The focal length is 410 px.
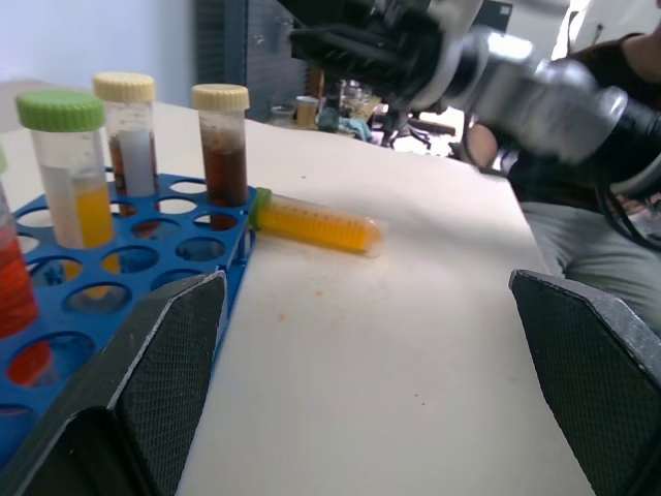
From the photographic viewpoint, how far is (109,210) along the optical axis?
0.732 ft

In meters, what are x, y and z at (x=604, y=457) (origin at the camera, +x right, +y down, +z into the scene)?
(0.045, 0.035, 0.067)

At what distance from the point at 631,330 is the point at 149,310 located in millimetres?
83

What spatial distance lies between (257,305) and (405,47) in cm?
19.1

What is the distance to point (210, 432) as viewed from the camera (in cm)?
18.2

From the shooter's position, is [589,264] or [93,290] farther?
[589,264]

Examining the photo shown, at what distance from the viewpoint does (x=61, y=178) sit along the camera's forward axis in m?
0.20

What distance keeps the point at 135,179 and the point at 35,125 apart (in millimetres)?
91

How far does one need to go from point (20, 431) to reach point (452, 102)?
30.6cm

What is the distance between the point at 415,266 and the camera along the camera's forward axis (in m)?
0.33

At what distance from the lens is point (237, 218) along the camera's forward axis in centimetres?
26.7

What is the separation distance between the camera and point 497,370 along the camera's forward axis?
0.790 feet

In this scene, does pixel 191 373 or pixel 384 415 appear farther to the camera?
pixel 384 415

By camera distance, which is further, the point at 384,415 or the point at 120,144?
the point at 120,144

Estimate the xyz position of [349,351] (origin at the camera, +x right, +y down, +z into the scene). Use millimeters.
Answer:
(10, 60, 239)

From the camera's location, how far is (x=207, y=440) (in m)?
0.18

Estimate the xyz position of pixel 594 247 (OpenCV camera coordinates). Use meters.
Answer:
(0.630, -0.004, 0.971)

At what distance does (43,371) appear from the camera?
0.16m

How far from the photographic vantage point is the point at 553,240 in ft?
3.28

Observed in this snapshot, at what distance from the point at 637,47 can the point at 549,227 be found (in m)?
0.42

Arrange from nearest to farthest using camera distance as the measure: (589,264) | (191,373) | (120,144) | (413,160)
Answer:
(191,373), (120,144), (413,160), (589,264)

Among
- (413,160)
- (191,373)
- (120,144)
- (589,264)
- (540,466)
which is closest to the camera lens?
(191,373)

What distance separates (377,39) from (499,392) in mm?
226
